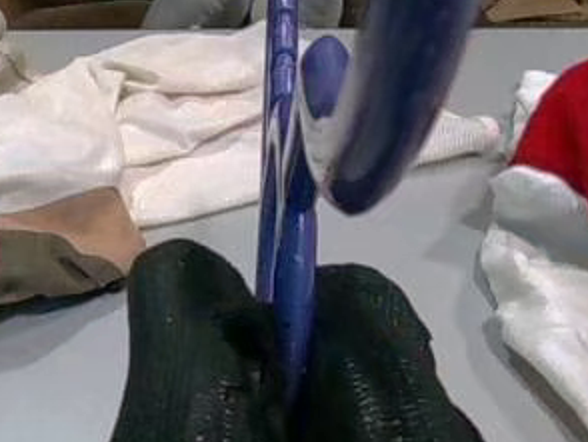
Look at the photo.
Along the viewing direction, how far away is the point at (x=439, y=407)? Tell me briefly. Estimated at 2.8 inches.
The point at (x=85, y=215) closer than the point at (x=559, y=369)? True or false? false
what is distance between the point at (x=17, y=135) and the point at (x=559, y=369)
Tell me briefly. Roughly 10.8 inches in a straight line.
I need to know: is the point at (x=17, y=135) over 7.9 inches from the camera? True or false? true
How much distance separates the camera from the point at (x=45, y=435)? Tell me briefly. Roughly 10.9 inches from the viewpoint.
